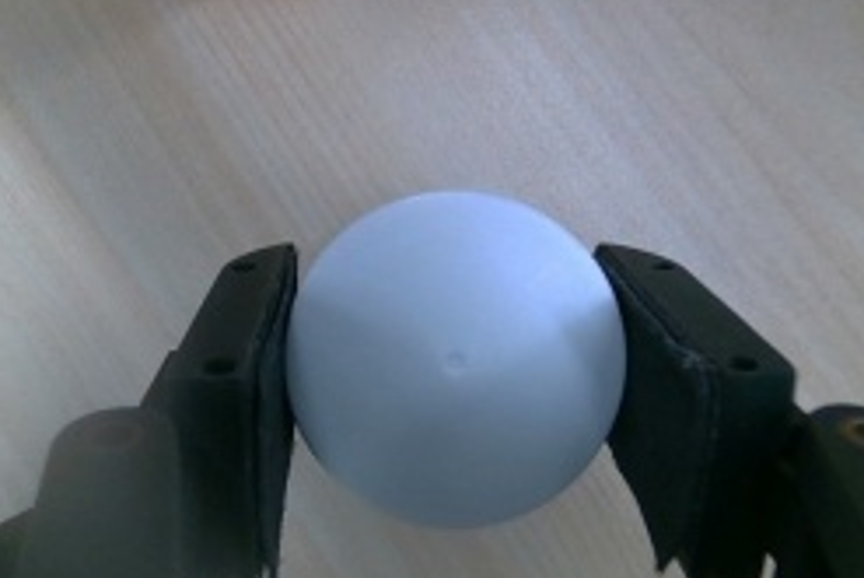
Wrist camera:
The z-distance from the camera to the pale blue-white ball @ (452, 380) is 3 inches.
